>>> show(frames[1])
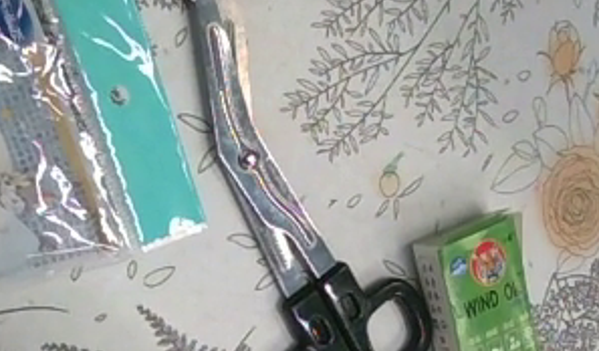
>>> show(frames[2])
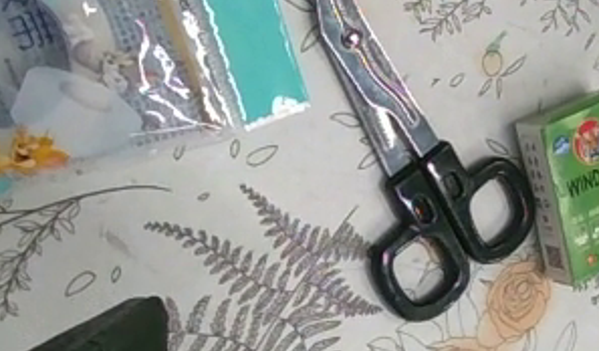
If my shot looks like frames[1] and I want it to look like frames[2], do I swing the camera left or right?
left
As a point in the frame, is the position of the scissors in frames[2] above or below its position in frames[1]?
above
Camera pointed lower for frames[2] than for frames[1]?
yes
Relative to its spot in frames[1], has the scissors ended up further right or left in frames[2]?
right
